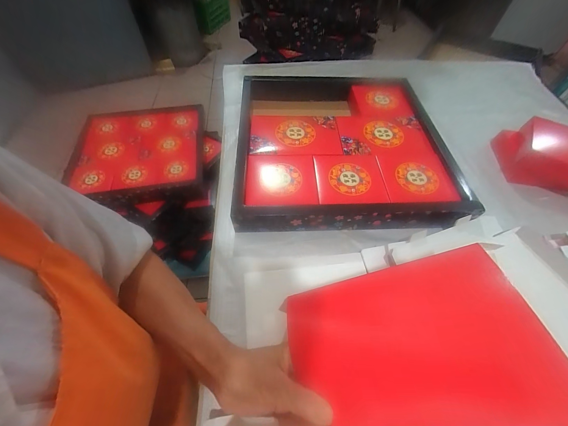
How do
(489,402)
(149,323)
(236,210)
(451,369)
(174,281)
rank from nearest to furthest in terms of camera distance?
(489,402), (451,369), (149,323), (174,281), (236,210)

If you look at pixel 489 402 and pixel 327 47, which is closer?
pixel 489 402

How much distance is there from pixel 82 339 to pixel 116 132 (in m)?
1.00

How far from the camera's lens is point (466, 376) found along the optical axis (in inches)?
7.89

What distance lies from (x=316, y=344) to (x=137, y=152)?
93.1 centimetres

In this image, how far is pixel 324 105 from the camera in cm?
68.4

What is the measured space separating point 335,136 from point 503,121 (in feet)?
1.71

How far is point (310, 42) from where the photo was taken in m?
0.95

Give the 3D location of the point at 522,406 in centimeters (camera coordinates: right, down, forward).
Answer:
(16.8, 13.7, 17.4)

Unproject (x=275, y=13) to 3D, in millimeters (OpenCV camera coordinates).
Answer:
(-32, -759, 933)

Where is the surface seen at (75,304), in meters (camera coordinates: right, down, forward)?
(-0.152, 0.067, 0.180)

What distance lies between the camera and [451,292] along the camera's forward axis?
0.711 ft

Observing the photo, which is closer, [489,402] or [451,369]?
[489,402]

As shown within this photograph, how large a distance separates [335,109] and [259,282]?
20.79 inches

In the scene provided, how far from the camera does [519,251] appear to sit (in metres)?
0.23

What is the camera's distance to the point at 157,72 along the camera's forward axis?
229.6 centimetres

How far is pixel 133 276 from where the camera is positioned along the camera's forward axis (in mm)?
304

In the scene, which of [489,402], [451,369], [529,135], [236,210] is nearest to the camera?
[489,402]

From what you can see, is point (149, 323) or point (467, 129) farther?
point (467, 129)

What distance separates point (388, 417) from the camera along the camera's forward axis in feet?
0.69

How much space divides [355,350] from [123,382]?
0.665 ft

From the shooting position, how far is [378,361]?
0.764 feet

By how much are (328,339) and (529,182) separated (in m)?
0.60
